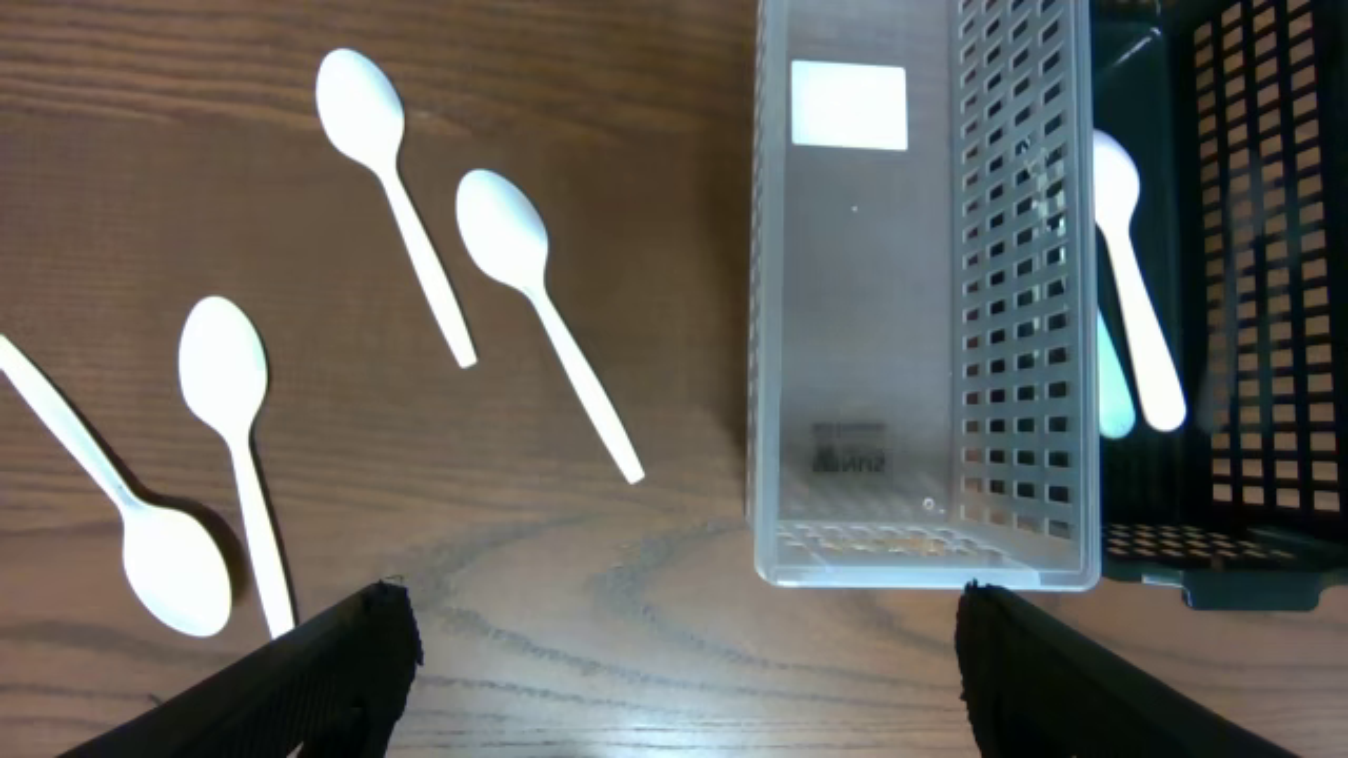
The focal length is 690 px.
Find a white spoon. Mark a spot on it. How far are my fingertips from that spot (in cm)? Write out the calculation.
Where the fingertips would meet: at (672, 621), depth ≈ 9.5 cm
White spoon: at (502, 230), depth ≈ 32.7 cm
Ahead = object depth - fingertip depth = 32.7 - 9.5 = 23.2 cm
Right of the fingertips ≈ -8.4 cm
Down from the fingertips ≈ -10.5 cm
Total distance = √(ahead² + right² + down²) = √(23.2² + (-8.4)² + (-10.5)²) = 26.8 cm
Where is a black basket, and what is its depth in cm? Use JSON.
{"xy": [1218, 72], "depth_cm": 33.4}
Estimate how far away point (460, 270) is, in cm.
32.6
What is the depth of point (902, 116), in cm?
35.2
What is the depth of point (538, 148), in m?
0.335
